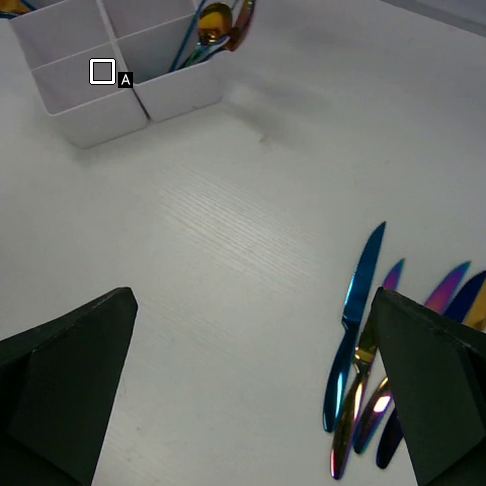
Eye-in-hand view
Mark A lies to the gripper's left.
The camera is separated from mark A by 446 millimeters.
